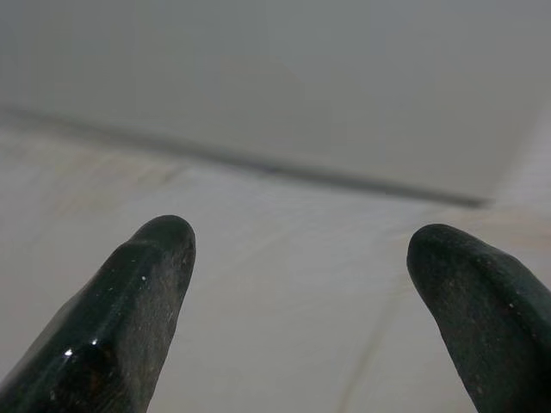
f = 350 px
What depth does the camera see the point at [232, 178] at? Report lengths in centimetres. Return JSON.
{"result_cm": 20.5}

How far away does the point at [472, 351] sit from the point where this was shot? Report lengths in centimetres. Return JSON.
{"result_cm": 7.2}

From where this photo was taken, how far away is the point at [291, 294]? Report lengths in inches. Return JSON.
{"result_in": 10.3}

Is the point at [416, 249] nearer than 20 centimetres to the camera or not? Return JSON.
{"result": true}

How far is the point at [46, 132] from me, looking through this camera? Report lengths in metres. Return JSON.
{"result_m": 0.176}

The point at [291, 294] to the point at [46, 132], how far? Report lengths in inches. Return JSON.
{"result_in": 7.3}

